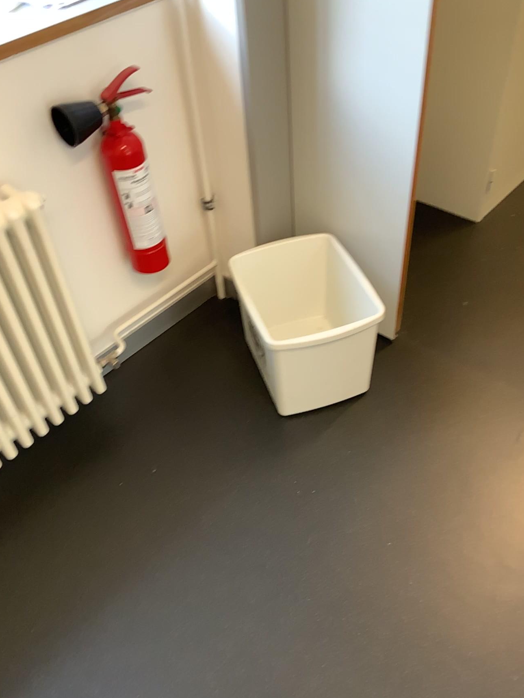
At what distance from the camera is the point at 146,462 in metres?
1.74

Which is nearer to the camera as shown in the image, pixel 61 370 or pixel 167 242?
pixel 61 370

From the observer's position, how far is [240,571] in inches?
59.1

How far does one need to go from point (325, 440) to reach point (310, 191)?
0.71 m

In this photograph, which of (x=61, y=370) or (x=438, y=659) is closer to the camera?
(x=438, y=659)

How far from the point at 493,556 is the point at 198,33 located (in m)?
1.44

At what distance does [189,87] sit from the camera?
172cm

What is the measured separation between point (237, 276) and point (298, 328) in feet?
0.82

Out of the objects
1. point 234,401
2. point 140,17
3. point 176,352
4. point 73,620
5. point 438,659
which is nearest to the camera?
point 438,659

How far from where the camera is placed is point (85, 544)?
5.18ft

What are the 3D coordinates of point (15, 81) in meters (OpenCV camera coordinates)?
(-0.53, -0.57, 1.38)

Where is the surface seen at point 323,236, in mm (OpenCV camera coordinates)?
(181, -332, 1906)

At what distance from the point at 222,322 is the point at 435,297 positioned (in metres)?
0.71

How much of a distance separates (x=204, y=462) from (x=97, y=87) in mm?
975

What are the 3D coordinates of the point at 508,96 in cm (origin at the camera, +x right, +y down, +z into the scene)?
(83, -85, 215)

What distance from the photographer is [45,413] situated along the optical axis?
5.56 ft

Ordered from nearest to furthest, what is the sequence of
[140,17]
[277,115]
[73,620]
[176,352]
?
[73,620] → [140,17] → [277,115] → [176,352]

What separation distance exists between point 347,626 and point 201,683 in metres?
0.33

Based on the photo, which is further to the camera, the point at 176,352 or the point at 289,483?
the point at 176,352

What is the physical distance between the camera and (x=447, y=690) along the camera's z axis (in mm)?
1303

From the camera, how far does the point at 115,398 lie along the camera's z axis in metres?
1.91

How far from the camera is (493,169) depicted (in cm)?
238

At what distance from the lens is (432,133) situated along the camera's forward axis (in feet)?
7.40
